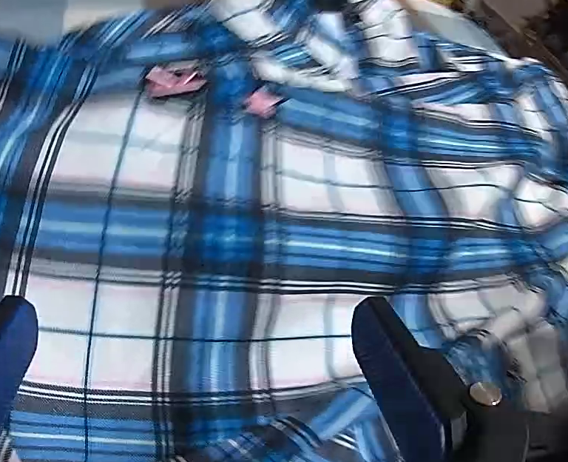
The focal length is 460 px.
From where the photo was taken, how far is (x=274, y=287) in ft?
0.651

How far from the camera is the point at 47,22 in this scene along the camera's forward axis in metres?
0.262

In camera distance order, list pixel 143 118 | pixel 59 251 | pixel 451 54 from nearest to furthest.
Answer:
1. pixel 59 251
2. pixel 143 118
3. pixel 451 54

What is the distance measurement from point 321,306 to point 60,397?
0.115 meters

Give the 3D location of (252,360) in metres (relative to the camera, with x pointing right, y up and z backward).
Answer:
(-0.011, -0.053, -0.180)

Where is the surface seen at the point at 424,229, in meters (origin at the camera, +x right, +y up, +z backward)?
(0.077, 0.000, -0.240)

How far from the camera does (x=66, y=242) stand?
6.86 inches

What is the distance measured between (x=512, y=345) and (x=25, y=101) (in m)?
0.286

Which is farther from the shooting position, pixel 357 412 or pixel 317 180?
pixel 317 180

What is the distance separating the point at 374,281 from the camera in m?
0.216

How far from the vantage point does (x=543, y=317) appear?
22.9 centimetres

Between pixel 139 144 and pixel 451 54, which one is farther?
pixel 451 54

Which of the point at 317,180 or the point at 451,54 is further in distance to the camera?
the point at 451,54

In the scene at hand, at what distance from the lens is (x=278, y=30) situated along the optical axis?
0.304 meters

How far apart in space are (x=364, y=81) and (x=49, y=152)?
211 mm

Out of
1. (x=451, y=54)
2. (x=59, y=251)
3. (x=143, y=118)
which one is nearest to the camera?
(x=59, y=251)

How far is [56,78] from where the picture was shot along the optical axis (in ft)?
0.708

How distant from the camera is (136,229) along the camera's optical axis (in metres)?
0.188

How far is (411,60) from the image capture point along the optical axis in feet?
1.093

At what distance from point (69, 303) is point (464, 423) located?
0.491 feet

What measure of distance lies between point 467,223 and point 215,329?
15.8cm

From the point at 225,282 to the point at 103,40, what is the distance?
0.172 metres

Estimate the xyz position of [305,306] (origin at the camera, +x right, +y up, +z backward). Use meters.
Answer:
(0.010, -0.033, -0.198)
